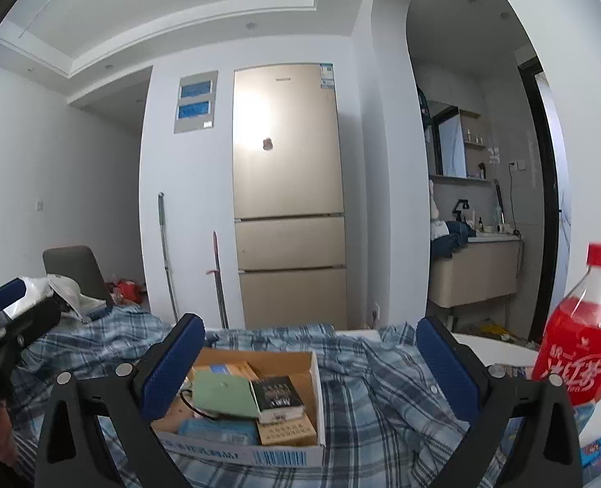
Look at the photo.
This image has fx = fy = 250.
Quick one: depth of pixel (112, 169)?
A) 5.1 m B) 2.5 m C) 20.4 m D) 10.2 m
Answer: B)
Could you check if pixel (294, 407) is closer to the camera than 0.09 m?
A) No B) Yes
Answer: A)
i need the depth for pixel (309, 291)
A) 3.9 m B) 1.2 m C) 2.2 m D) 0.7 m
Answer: B)
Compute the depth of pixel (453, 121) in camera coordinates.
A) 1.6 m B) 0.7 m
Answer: A)
